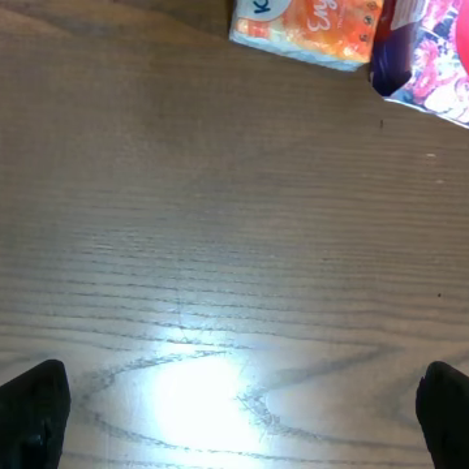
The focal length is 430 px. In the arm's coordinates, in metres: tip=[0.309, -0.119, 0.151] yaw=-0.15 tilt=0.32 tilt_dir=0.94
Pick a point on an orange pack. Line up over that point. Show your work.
Orange pack: pixel (318, 31)
Spot straight below the gripper: (199, 244)
Offset right in the image ≈ 0.059 m
Offset up in the image ≈ 0.114 m
Image right, in the arm's axes = (cos(yaw), sin(yaw)) = (cos(-0.15), sin(-0.15)) = (0.989, -0.149)
Image up, in the arm's axes = (-sin(yaw), cos(yaw)) = (0.149, 0.989)
Move = offset right × image right + offset up × image up = 0.059 × (0.989, -0.149) + 0.114 × (0.149, 0.989) = (0.075, 0.104) m
Target = tip + move = (0.309, -0.119) + (0.075, 0.104) = (0.384, -0.015) m
Length of the move = √(0.075² + 0.104²) = 0.128 m
Lined up before the move (within 0.02 m)? 0.128 ≥ 0.02, so no
